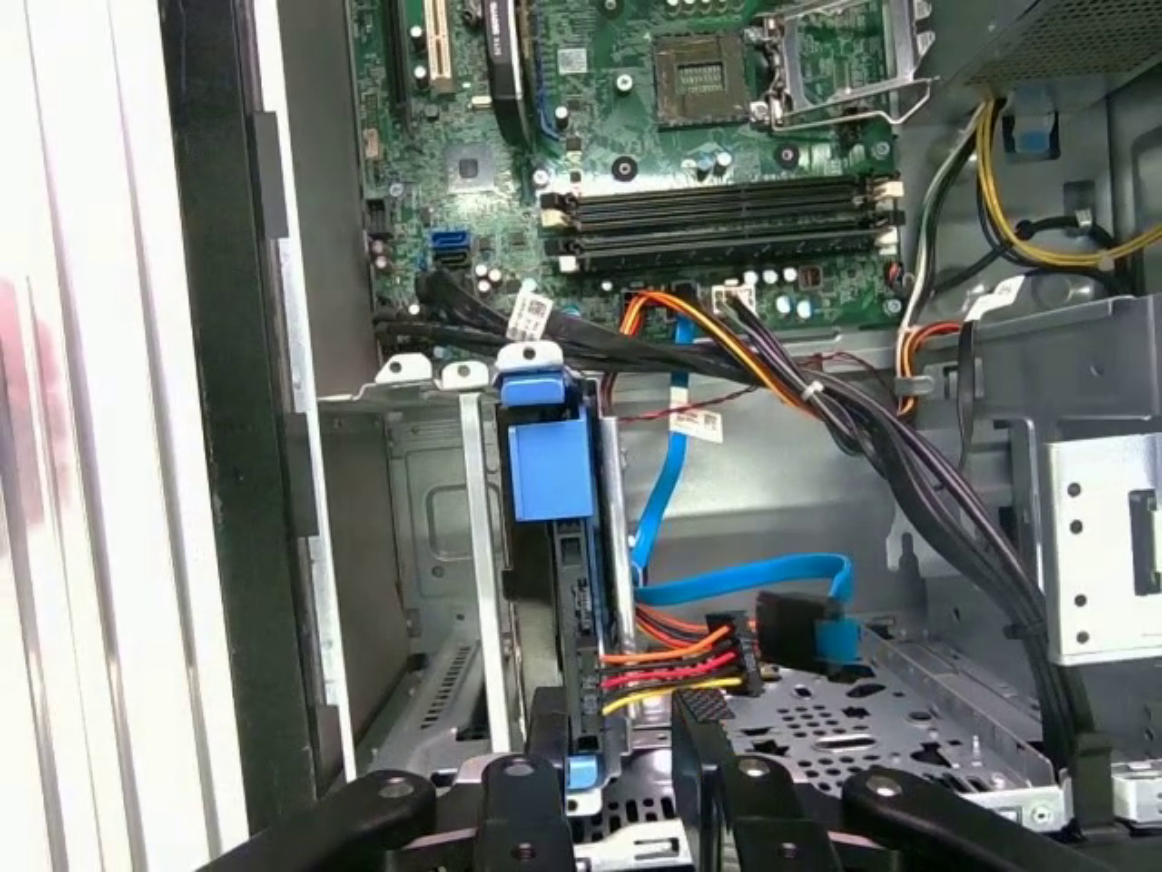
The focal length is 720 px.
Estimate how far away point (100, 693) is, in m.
0.358
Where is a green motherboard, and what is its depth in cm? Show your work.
Position in the image: (643, 135)
Opposite edges: (364, 165), (894, 165)
Apparent size = 894 − 364 = 530 px
Physical size ≈ 24.5 cm
Depth = focal length × physical size ÷ apparent size = 720 × 24.5 ÷ 530 = 33.3 cm
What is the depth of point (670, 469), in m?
0.284
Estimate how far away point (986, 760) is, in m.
0.226
